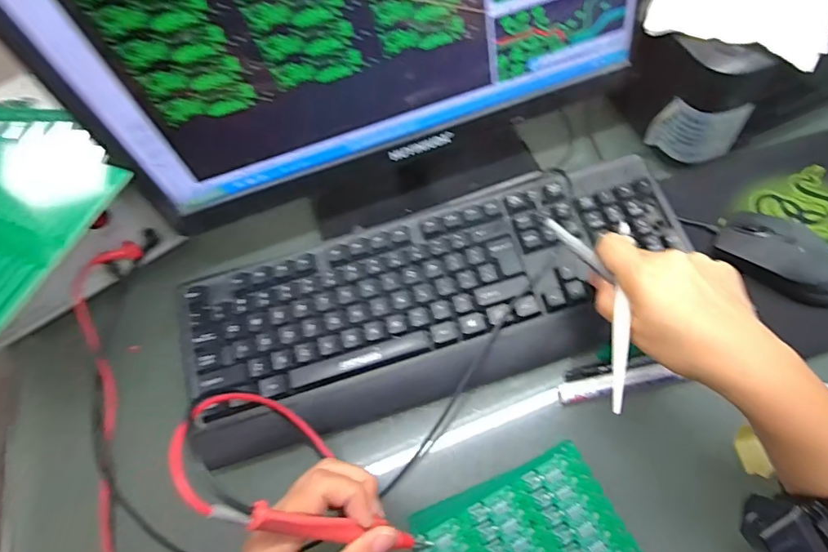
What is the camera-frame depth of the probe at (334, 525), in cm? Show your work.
Opposite edges: (210, 507), (432, 545)
Actual size across the line of sight ≈ 13.0 cm
Size in pixels = √((432 - 210)² + (545 - 507)²) = 225 px
Focal length ≈ 480 px
Depth = focal length · actual size / size in pixels = 480 · 13.0 / 225 = 27.7 cm
